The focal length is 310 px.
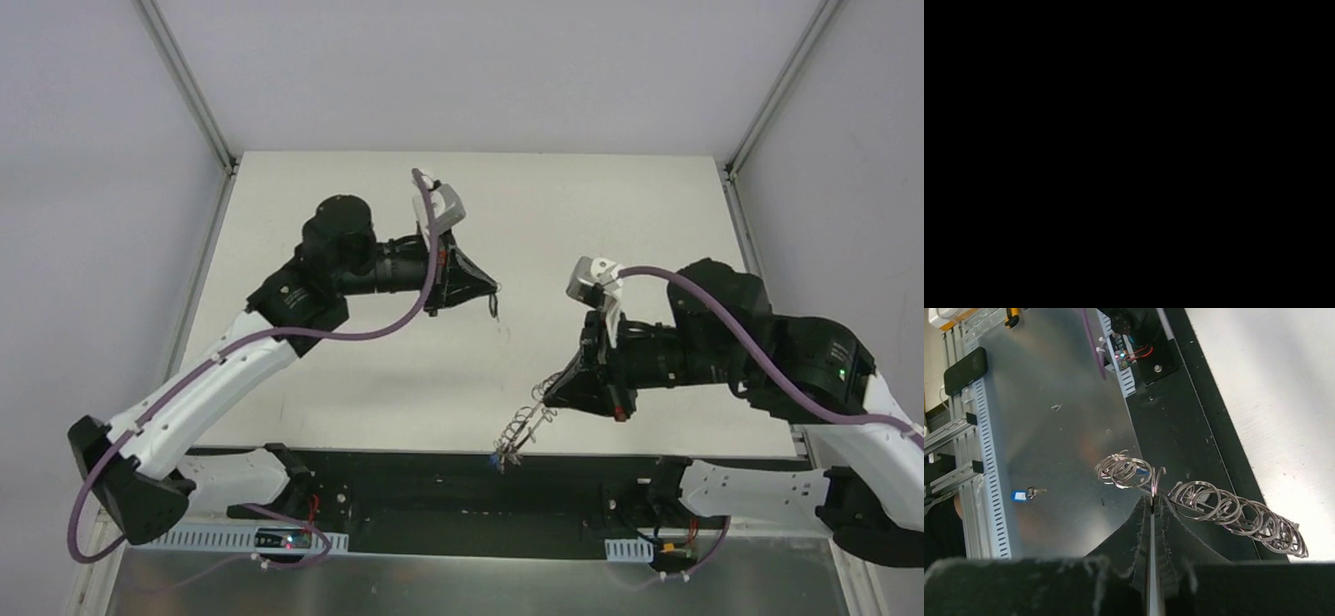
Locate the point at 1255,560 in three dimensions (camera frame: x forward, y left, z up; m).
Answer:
(0.443, -0.187, -0.145)

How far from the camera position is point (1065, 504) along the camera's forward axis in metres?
0.616

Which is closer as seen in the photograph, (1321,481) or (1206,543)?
(1321,481)

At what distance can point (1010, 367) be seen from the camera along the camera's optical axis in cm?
75.9

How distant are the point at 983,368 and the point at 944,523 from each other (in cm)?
41.0

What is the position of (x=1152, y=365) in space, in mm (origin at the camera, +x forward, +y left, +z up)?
(576, -44, 178)

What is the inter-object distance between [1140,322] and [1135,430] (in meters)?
0.185

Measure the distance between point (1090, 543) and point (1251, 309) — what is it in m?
0.499

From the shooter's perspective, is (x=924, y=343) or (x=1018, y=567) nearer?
(x=1018, y=567)

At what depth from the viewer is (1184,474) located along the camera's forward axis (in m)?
0.515

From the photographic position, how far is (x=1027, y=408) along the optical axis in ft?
2.324

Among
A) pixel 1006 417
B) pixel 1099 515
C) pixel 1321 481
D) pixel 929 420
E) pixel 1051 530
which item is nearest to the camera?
pixel 1321 481

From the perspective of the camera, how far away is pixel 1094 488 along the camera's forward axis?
1.938 feet

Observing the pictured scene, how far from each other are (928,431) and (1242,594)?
101.50 inches

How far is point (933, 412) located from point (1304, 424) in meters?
2.415

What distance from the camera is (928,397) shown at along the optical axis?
7.482 ft

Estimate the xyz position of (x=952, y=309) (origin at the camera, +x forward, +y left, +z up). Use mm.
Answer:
(1143, 617, 536)

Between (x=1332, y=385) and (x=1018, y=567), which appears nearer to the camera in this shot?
(x=1018, y=567)

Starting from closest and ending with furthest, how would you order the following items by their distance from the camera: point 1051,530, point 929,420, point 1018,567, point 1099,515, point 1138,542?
point 1018,567, point 1138,542, point 1099,515, point 1051,530, point 929,420

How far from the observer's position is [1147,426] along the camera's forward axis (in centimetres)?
56.1

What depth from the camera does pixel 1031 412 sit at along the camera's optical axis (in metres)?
0.700

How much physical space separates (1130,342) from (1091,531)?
1.199 ft

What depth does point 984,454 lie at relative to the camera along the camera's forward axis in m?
0.744
